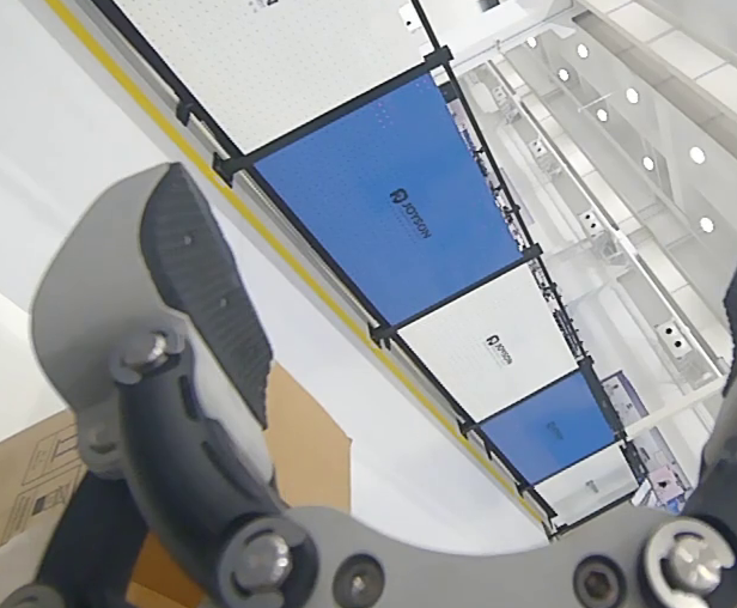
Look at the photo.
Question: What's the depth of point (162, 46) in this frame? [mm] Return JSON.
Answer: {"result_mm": 2293}

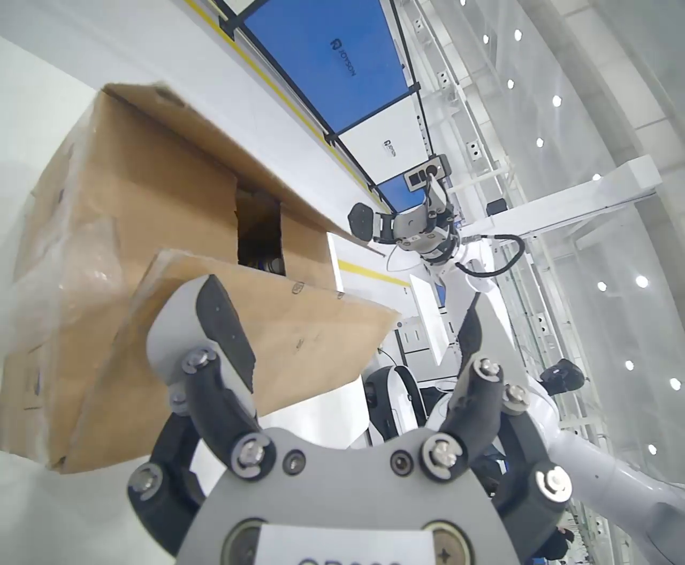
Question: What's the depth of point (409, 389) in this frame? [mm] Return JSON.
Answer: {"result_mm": 2051}

